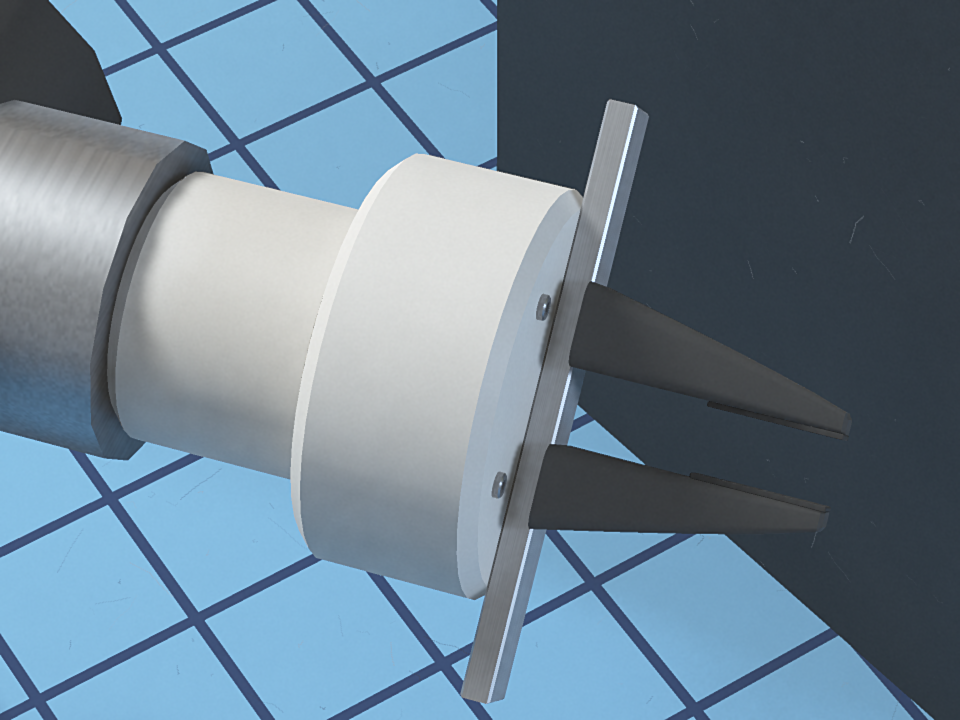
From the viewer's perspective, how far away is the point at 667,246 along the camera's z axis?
874mm

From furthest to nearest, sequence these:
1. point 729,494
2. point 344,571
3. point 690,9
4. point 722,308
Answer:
point 344,571, point 722,308, point 690,9, point 729,494

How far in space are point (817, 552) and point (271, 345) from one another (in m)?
0.308

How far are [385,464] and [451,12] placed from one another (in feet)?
1.556

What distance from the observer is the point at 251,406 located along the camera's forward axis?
24.80 inches

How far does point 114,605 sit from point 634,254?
0.174m

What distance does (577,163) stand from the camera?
2.916 ft

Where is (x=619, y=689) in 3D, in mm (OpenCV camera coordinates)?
(38, 89, 904)

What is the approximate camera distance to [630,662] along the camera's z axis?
90.9 cm

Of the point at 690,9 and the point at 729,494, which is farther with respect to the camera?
the point at 690,9

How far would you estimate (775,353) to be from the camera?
33.85 inches

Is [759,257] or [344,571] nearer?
[759,257]

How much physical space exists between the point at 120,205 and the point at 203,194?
0.018 meters

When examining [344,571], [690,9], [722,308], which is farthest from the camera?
[344,571]

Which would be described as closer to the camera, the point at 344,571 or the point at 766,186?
the point at 766,186

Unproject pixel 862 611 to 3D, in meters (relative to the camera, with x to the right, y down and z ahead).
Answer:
(0.103, 0.068, 0.897)

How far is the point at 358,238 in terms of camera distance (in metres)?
0.615

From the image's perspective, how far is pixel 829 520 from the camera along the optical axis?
88.4 centimetres

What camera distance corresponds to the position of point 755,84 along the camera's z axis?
2.621ft

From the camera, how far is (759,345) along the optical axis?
34.02 inches

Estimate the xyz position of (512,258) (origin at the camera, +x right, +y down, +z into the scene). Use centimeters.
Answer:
(0.6, -1.9, 61.1)

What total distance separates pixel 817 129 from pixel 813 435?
0.355 feet

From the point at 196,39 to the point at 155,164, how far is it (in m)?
0.426
